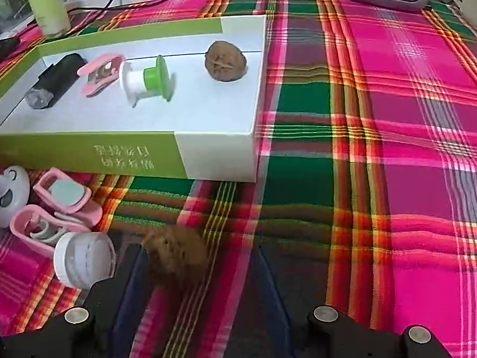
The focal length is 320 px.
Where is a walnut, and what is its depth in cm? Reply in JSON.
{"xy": [224, 60], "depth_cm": 22.4}
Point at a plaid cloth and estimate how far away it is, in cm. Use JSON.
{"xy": [416, 190], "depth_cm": 14.5}
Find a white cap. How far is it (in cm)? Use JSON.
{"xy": [84, 256], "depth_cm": 13.0}
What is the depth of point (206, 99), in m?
0.228
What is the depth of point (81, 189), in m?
0.160
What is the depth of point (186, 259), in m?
0.127
